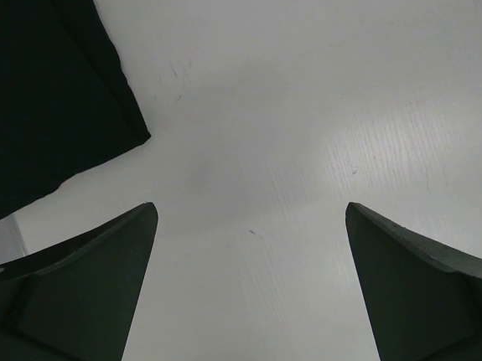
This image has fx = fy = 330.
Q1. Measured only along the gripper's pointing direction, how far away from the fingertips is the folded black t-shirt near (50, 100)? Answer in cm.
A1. 19.3 centimeters.

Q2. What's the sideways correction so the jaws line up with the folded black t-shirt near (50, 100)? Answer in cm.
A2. Left 21.1 centimeters.

